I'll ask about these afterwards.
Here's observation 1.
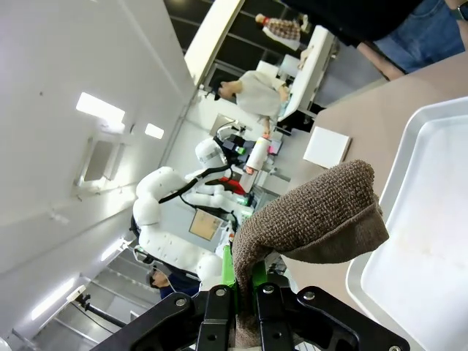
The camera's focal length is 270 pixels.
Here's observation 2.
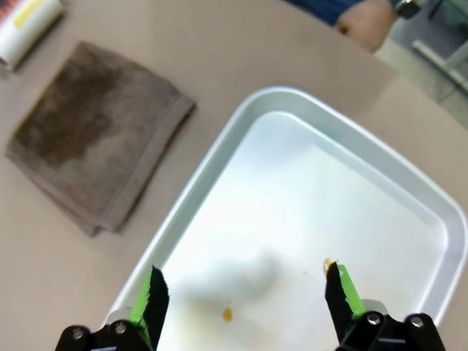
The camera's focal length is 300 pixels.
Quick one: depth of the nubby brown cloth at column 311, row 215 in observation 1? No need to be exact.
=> about 12 cm
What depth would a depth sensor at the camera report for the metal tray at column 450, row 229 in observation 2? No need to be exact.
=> about 24 cm
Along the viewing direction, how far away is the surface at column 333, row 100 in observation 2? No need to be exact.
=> about 26 cm
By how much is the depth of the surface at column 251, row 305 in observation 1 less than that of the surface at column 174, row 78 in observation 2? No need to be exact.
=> 15 cm
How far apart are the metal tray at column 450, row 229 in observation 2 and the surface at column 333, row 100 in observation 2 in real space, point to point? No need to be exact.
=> about 18 cm
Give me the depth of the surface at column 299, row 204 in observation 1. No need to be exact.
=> about 12 cm
